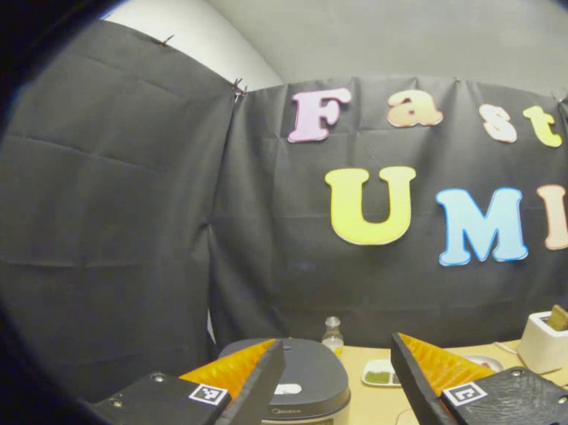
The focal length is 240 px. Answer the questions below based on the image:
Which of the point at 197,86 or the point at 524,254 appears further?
the point at 197,86

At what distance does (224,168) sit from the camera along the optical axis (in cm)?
114.6

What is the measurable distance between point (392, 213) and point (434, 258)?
0.818ft

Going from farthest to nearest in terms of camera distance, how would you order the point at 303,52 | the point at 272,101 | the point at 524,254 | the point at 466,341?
the point at 303,52 > the point at 272,101 > the point at 466,341 > the point at 524,254

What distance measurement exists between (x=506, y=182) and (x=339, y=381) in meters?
0.970

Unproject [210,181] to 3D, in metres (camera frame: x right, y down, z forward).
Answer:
(-0.366, -0.171, 1.118)

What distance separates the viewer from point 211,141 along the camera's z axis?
1.132 metres

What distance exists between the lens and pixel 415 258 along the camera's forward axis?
2.424 feet

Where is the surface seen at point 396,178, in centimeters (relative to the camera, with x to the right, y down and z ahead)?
(42.4, -15.4, 82.0)

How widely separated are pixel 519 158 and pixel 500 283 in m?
0.617

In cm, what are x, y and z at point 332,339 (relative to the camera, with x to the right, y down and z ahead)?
(12.5, 43.2, 59.9)

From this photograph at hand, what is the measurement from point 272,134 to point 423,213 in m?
0.808

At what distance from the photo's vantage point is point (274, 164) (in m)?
1.060

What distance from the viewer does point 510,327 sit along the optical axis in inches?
18.90

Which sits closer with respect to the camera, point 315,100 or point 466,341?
point 466,341

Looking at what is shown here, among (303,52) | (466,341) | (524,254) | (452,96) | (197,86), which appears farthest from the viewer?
(303,52)

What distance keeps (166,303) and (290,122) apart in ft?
3.515

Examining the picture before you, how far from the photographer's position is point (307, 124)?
105.0 cm

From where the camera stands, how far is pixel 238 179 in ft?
3.581

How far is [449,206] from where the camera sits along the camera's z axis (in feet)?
2.354

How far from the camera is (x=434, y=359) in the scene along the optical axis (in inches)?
3.26

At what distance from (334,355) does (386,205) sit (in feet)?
2.108

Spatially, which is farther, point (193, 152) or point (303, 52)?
point (303, 52)
